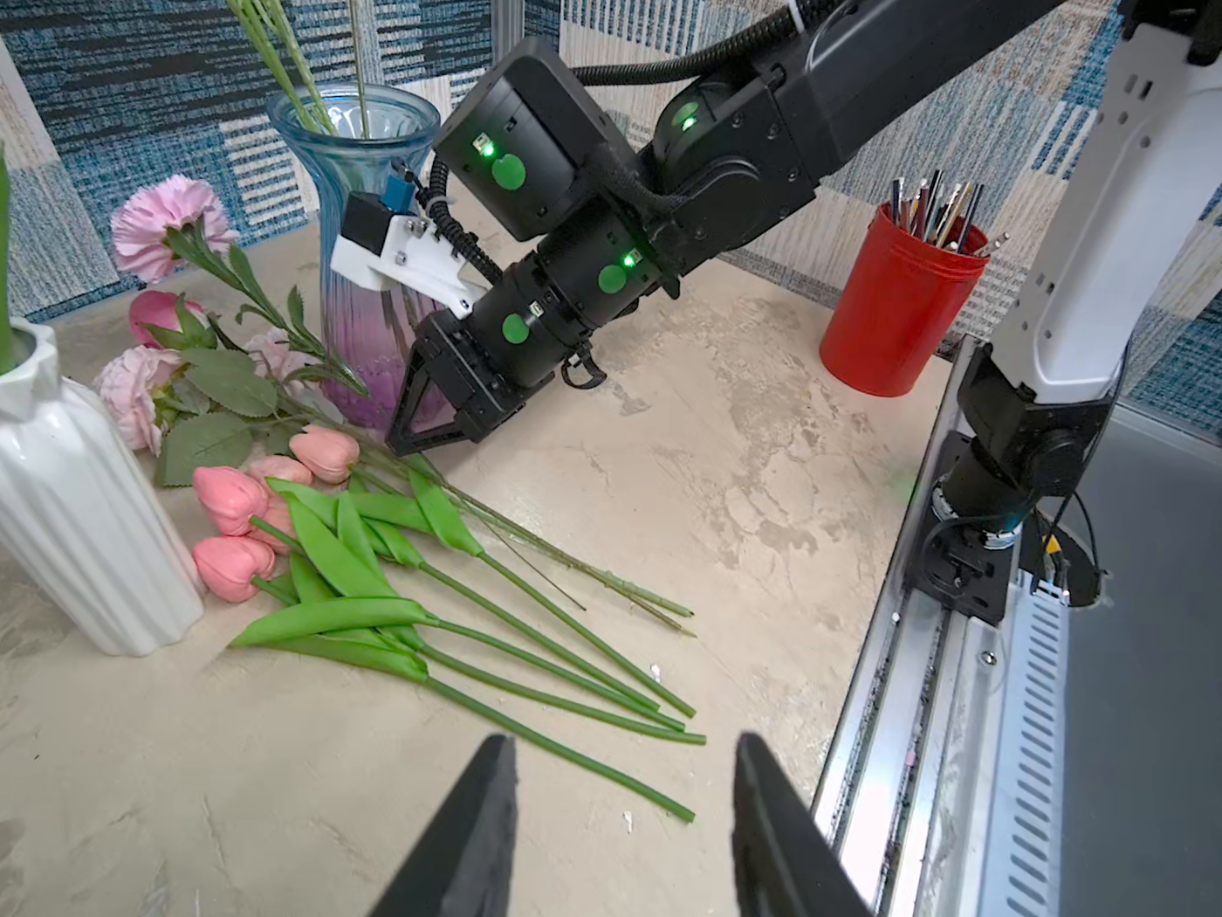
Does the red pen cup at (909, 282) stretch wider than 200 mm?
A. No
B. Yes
A. No
